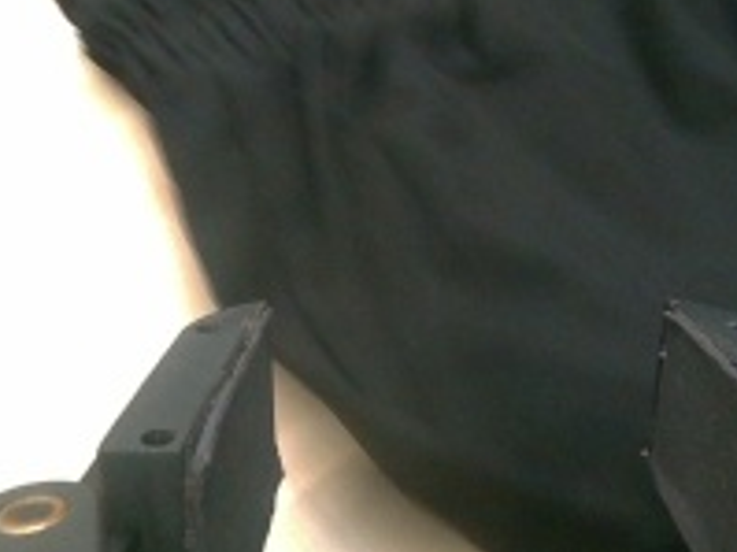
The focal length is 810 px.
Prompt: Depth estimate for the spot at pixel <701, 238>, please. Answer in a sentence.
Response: It's roughly 199 millimeters from the lens.

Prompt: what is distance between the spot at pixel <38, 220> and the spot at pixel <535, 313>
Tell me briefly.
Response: Looks like 110 millimeters.

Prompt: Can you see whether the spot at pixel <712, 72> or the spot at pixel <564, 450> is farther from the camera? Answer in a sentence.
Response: That would be the spot at pixel <712, 72>.

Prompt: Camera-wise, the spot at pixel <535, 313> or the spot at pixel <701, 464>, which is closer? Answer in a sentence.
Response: It's the spot at pixel <701, 464>.

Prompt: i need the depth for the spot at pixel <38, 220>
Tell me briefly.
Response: Somewhere near 177 millimeters.

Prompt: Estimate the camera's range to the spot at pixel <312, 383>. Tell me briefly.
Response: 164 millimeters.

